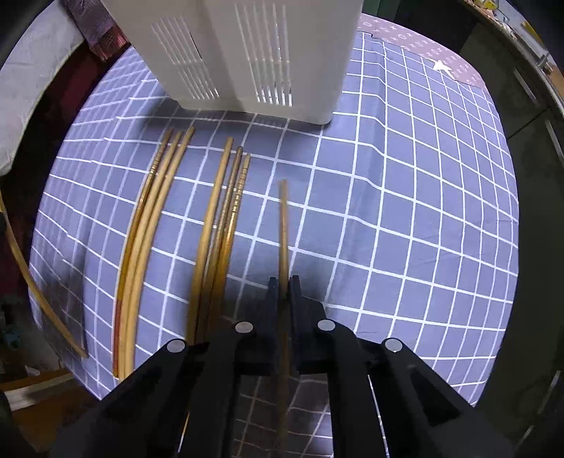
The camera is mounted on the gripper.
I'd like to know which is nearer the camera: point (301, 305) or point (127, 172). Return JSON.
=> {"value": "point (301, 305)"}
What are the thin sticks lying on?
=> The thin sticks are lying on a blue surface with white grid lines.
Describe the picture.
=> A black gripper reaches over a blue, white-lined surface where several thin wooden sticks lie near a pale slotted container.
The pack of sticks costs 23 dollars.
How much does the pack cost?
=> 23 dollars
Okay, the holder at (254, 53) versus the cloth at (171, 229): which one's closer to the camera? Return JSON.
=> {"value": "holder"}
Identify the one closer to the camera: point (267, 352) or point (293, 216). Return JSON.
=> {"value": "point (267, 352)"}
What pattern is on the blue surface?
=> White grid lines
